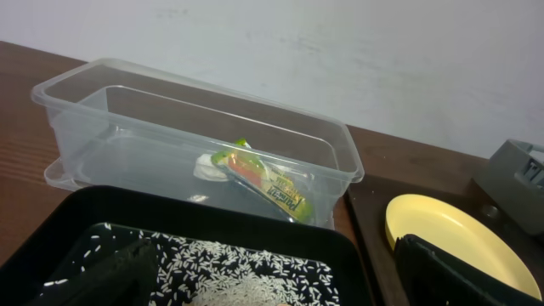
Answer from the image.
Prompt: How far apart are the jaw tips and the plate at <420, 216>, in millimeters?
Response: 382mm

